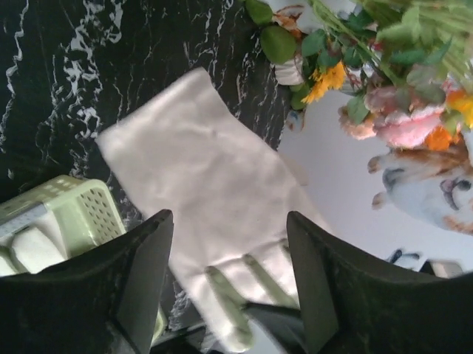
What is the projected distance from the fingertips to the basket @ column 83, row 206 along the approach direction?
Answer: 13.0cm.
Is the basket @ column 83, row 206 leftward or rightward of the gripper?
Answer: Left.
